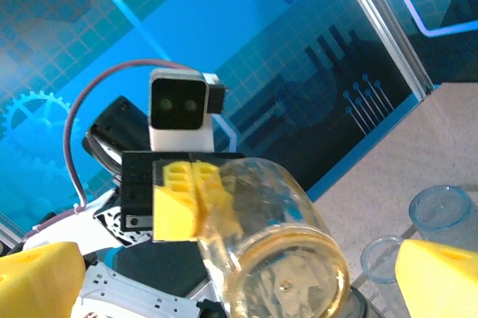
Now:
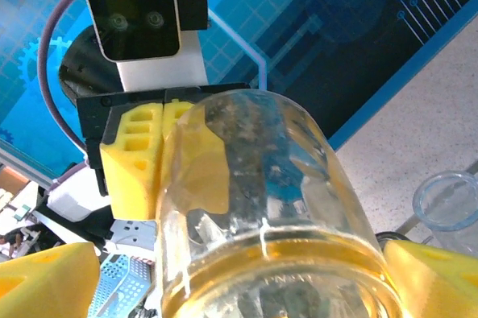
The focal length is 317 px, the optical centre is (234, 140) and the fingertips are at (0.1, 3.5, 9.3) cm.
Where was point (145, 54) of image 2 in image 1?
[177, 126]
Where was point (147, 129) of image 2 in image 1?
[184, 178]
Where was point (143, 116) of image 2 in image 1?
[178, 169]
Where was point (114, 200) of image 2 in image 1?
[159, 226]
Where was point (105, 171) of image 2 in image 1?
[156, 204]
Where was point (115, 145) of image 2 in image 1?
[166, 187]
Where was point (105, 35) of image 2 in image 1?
[153, 110]
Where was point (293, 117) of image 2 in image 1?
[287, 177]
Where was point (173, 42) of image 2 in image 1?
[198, 120]
